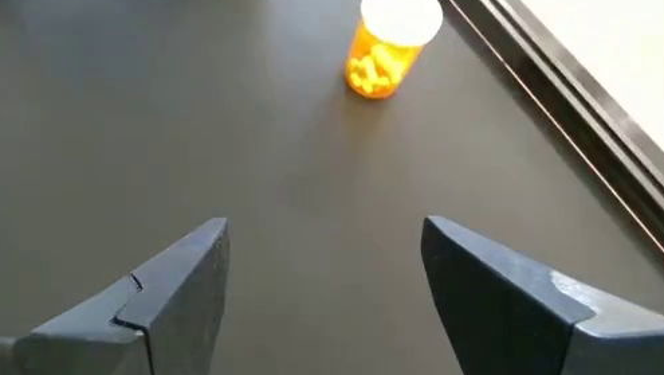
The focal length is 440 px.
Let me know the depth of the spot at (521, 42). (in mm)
319 millimeters
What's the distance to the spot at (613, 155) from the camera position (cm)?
29.8 centimeters
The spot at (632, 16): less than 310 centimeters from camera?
Yes
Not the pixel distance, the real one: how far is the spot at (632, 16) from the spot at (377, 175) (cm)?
178.8 centimeters
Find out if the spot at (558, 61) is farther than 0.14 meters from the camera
Yes
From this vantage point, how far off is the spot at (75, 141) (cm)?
24.5 centimeters
